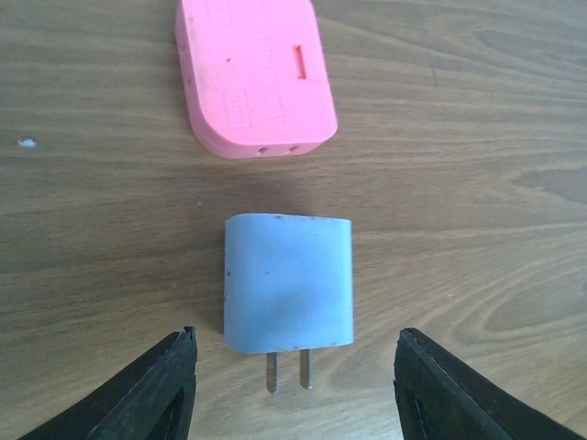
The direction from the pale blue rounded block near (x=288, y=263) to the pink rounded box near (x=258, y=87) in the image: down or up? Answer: up
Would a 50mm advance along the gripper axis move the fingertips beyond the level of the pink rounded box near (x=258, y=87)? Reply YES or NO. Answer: NO
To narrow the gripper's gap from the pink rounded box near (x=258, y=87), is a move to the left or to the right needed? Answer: left
